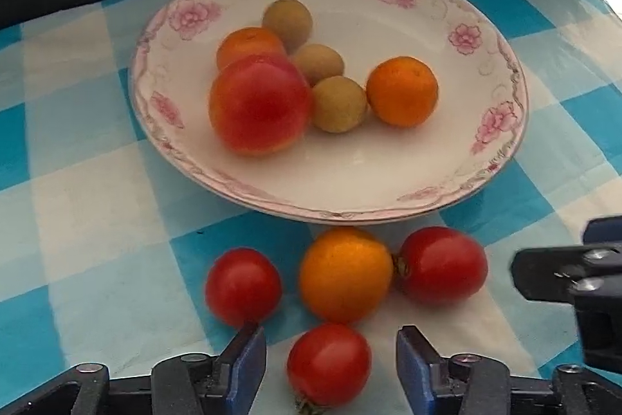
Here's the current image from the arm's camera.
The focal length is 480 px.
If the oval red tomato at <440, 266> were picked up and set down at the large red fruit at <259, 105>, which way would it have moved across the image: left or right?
left
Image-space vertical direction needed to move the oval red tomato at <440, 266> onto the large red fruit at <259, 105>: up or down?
up
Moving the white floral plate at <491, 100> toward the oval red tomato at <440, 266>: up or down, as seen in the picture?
down
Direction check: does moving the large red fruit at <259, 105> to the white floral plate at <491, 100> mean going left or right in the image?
right
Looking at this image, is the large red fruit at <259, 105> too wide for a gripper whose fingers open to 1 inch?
yes
